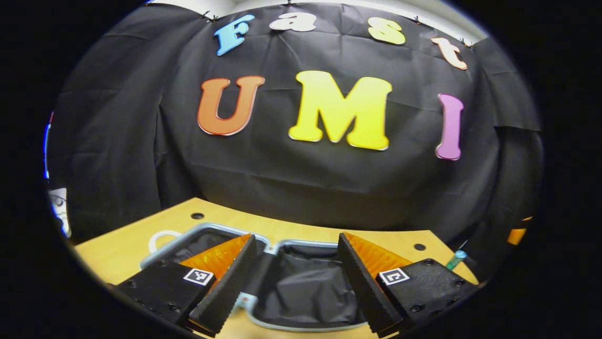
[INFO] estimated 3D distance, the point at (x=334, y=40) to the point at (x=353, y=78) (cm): 21
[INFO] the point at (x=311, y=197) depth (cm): 56
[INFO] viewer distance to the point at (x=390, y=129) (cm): 46
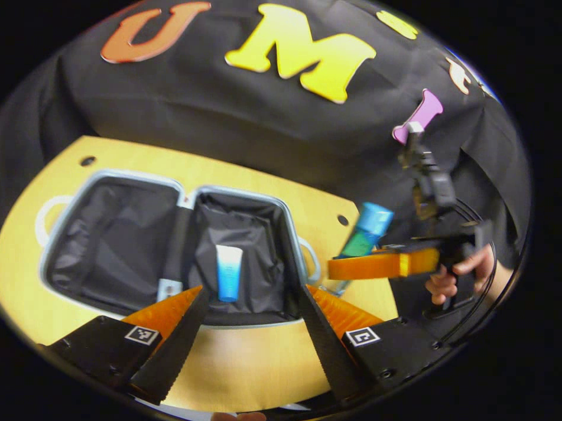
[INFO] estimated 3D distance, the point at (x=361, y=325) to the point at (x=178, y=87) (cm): 55
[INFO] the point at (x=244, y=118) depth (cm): 42
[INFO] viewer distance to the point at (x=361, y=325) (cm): 8
